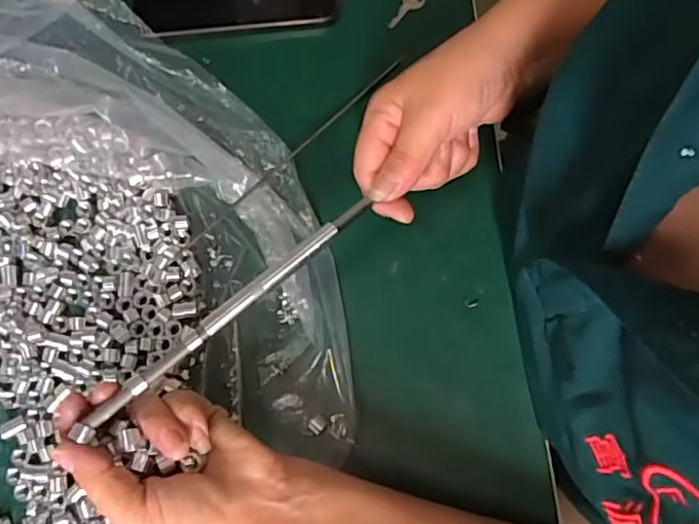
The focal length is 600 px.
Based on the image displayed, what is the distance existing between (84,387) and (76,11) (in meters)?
0.263

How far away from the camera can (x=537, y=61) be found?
37.6 centimetres

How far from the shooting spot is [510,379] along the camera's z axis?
0.395 meters

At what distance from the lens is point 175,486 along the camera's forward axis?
0.299 meters

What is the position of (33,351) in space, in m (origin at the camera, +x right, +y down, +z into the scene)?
(-0.214, 0.061, 0.391)

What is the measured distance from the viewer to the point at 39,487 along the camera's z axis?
0.374 meters

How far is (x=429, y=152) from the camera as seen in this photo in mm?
363

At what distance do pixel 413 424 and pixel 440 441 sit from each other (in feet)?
0.064

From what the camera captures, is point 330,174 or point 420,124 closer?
point 420,124

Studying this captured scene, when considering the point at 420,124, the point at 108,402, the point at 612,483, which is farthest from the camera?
the point at 420,124

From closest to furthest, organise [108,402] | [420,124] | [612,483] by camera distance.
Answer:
[612,483] → [108,402] → [420,124]

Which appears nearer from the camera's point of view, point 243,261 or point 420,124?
point 420,124

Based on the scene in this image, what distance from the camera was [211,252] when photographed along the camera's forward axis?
0.414m

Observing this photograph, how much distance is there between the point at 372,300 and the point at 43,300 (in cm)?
22.8

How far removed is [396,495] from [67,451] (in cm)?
17.6

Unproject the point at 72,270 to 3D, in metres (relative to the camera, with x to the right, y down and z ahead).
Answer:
(-0.195, 0.006, 0.409)

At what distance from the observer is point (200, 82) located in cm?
42.1

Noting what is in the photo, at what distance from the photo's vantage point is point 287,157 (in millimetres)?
426

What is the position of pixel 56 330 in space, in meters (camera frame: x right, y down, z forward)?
(-0.201, 0.047, 0.397)

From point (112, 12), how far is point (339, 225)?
232mm

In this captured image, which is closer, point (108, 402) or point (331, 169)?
point (108, 402)

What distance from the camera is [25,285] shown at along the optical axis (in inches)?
15.90
